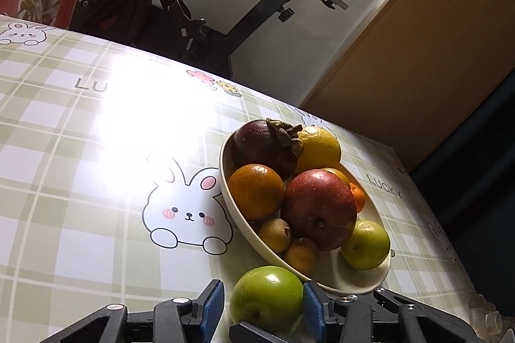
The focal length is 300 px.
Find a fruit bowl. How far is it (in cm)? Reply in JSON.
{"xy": [331, 274], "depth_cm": 25.5}
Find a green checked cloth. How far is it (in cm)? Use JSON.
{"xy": [66, 127], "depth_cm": 19.7}
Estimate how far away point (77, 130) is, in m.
0.202
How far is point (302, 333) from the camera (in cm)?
20.5
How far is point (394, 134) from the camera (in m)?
0.646
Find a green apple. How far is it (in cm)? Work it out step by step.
Pixel: (267, 295)
Edges: (260, 327), (276, 266)
Size in the image = sqrt((276 - 260)^2 + (327 - 266)^2) = 63 px
True size: about 3.5 cm
Distance from the camera = focal length * true size / size in the image = 300 * 3.5 / 63 = 16.7 cm
